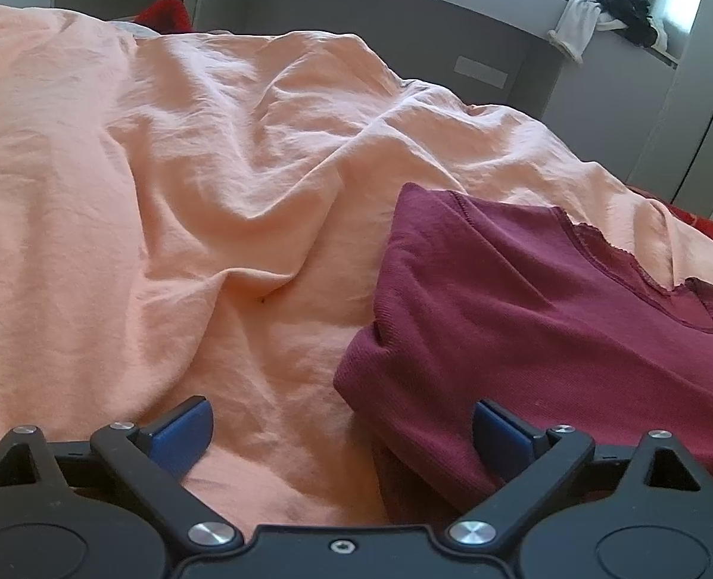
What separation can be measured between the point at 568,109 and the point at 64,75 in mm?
1637

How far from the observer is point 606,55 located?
50.95 inches

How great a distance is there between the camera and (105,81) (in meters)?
0.368

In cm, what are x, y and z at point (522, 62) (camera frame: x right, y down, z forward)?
(79.3, -107.7, 181.5)

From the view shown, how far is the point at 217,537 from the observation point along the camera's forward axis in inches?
2.30

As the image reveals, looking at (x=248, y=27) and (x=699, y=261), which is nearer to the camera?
(x=699, y=261)

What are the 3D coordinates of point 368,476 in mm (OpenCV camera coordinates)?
(5, 66, 148)

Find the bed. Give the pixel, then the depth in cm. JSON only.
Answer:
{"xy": [99, 184], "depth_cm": 20.0}

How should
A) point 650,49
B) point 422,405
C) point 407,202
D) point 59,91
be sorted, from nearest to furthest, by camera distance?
point 422,405 < point 407,202 < point 59,91 < point 650,49

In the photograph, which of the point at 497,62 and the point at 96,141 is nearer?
the point at 96,141

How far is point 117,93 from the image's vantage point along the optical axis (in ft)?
1.199

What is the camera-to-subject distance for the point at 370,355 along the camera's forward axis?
151 mm

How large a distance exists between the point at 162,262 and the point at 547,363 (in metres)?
0.181

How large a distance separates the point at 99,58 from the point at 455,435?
532 millimetres

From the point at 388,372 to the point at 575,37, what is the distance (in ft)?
5.252

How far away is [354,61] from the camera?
47.6 cm

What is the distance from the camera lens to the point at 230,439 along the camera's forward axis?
0.472 feet

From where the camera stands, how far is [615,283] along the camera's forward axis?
0.856 feet
